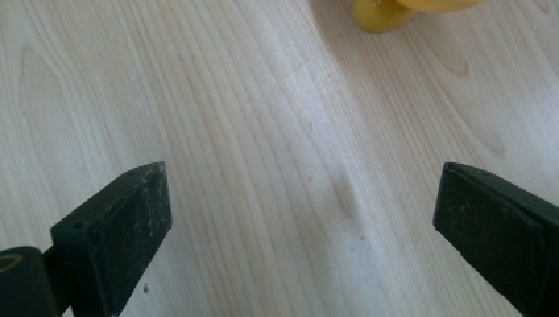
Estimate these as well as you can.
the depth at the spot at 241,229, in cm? 15cm.
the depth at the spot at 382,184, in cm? 15cm.
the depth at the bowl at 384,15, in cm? 15cm.
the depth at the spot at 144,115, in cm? 15cm.
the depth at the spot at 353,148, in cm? 15cm.
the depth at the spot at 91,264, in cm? 6cm.
